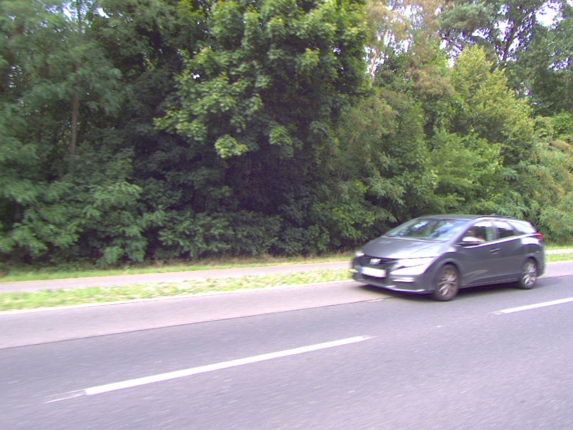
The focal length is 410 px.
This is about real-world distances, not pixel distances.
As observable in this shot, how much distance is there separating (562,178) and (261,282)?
2463cm

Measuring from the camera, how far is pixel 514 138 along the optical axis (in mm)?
24747

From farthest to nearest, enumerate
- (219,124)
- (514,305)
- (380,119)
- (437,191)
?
(437,191) → (380,119) → (219,124) → (514,305)

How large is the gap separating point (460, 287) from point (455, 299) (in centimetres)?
122

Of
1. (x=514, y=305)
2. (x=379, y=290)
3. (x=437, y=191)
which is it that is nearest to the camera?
(x=514, y=305)

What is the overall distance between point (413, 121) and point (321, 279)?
39.0 feet

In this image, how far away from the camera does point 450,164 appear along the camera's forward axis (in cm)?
2143

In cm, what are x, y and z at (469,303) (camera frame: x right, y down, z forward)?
(294, 137, 705)

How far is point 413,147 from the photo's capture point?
18.6m

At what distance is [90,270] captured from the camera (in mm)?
10009

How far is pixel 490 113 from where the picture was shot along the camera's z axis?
78.4ft

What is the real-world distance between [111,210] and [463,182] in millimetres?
15500

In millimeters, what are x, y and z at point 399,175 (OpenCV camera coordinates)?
(4738, -1638, 18057)

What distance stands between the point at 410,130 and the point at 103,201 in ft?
42.5

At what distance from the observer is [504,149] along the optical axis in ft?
80.7

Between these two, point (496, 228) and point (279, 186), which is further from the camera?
point (279, 186)

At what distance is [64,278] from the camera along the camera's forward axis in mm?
8697

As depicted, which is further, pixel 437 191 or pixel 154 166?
pixel 437 191

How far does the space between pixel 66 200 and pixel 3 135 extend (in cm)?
298

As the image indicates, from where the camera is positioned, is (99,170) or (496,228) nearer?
(496,228)

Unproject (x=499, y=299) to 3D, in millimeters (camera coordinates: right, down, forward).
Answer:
(3540, 1355, 7319)

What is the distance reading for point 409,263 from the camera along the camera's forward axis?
8125 mm

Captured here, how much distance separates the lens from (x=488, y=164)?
21.6m
